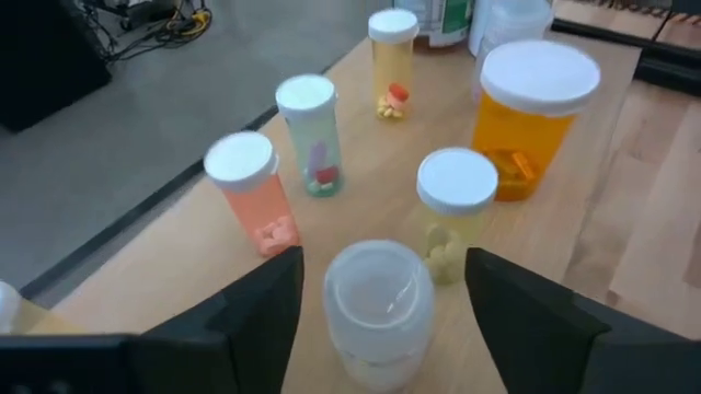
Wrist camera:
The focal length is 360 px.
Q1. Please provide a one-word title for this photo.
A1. Bottles

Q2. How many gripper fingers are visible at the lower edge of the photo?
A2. Two gripper fingers

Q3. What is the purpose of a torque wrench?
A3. A torque wrench is used to tighten a fastener to a specified torque.

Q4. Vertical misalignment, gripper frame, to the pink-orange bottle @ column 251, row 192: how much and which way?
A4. 1 cm up

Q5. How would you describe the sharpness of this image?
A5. The image is somewhat soft, with little fine detail visible.

